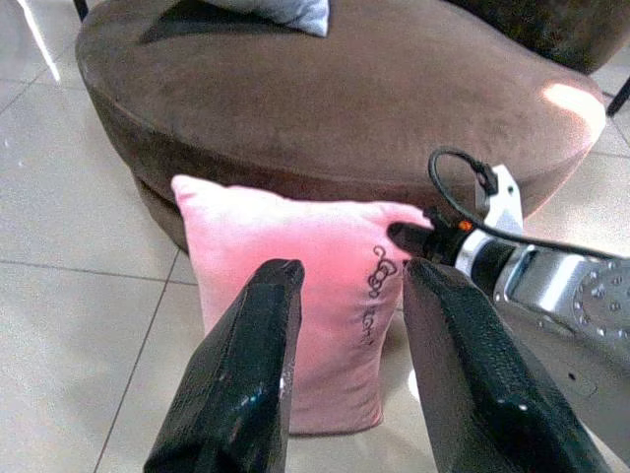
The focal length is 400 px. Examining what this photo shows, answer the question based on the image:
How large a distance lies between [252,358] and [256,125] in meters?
0.420

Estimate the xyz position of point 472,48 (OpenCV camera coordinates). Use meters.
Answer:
(0.215, -0.270, 0.573)

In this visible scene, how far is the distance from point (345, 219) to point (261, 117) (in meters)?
0.154

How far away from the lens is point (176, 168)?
51.8 centimetres

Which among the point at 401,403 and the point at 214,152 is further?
the point at 401,403

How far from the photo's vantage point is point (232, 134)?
455mm

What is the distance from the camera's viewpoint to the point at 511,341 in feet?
0.215

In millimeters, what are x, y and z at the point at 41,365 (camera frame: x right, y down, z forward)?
(-446, 203, 636)

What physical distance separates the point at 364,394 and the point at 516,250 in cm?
33.1

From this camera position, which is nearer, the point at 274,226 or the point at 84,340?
the point at 274,226

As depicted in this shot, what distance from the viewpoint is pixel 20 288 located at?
0.718 metres

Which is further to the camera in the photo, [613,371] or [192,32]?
[192,32]

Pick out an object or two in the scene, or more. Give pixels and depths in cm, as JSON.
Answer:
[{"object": "pink pillow", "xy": [330, 286], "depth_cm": 42.2}]

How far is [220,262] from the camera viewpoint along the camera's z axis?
428mm

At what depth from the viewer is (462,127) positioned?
47.6cm

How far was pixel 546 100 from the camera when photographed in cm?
54.5

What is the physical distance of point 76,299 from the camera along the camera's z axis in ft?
2.337

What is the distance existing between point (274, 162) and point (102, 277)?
1.572ft
